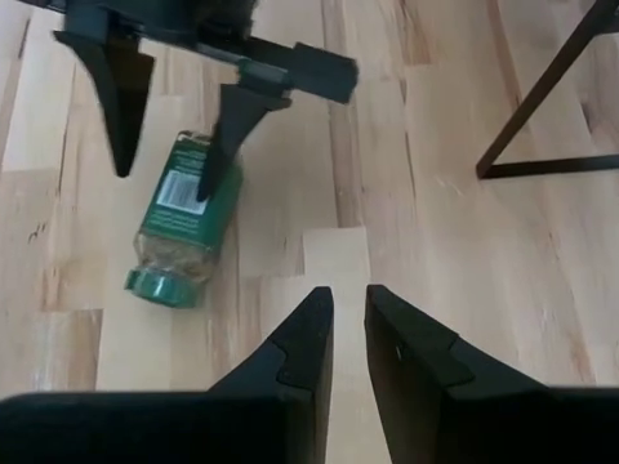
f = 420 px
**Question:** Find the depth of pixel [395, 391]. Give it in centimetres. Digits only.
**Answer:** 8.0

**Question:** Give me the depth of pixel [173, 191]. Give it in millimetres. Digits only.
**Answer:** 251

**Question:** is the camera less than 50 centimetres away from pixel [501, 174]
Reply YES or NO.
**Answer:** YES

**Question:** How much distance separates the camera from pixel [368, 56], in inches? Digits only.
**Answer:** 13.3

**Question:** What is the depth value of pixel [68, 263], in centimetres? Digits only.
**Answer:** 28.7

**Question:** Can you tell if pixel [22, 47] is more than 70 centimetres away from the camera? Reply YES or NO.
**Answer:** NO

